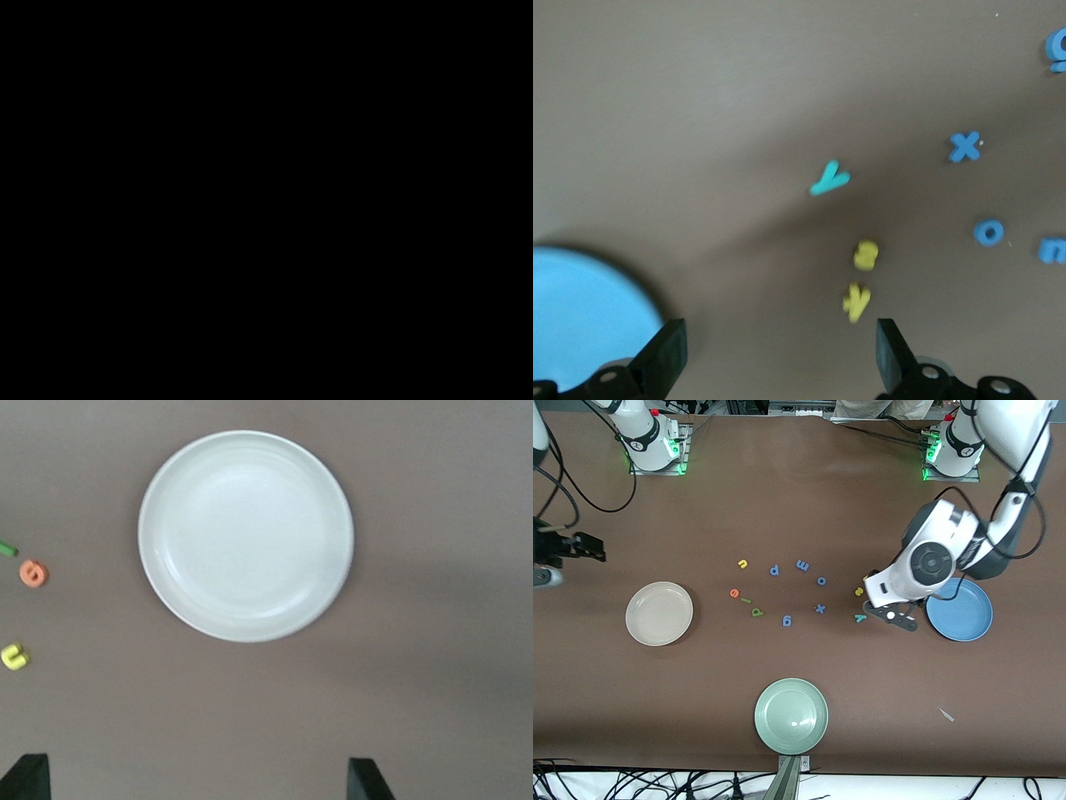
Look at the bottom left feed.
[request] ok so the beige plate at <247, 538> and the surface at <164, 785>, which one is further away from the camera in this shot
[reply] The surface at <164, 785>.
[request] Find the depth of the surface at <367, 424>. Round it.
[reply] 0.46 m.
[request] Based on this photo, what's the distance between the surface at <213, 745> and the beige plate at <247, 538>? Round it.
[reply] 0.24 m.
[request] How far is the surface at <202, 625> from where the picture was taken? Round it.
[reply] 0.51 m.
